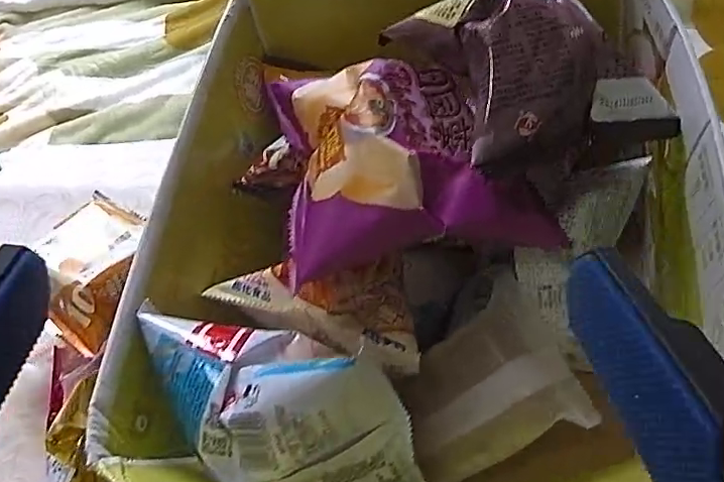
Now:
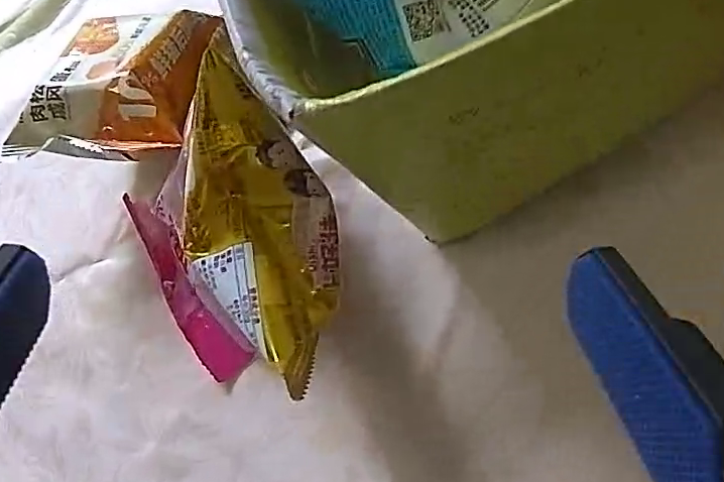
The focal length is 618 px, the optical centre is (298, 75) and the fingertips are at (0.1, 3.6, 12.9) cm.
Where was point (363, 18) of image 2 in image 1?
[185, 414]
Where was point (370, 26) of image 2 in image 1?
[186, 421]
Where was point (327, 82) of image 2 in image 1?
[148, 432]
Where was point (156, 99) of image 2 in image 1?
[95, 312]
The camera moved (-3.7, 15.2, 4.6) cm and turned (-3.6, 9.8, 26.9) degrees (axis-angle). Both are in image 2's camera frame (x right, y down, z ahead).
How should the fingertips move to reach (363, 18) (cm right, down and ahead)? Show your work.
Match in image 1: (185, 414)
Lens distortion: too large to triangulate
Depth ~ 17.2 cm
Right of the camera = (x - centre x) * depth / focal length = (363 - 298) * 17.2 / 618 = 1.8 cm
Down from the camera = (y - centre y) * depth / focal length = (18 - 75) * 17.2 / 618 = -1.6 cm
Offset = (right, down, depth) - fingertips = (1.8, -1.6, 17.2) - (0.1, 3.6, 12.9) = (1.7, -5.2, 4.3) cm
Between the fingers? no
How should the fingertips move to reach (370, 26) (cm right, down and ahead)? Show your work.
Match in image 1: (186, 421)
Lens distortion: too large to triangulate
Depth ~ 17.2 cm
Right of the camera = (x - centre x) * depth / focal length = (370 - 298) * 17.2 / 618 = 2.0 cm
Down from the camera = (y - centre y) * depth / focal length = (26 - 75) * 17.2 / 618 = -1.4 cm
Offset = (right, down, depth) - fingertips = (2.0, -1.4, 17.2) - (0.1, 3.6, 12.9) = (1.9, -5.0, 4.3) cm
Between the fingers? no
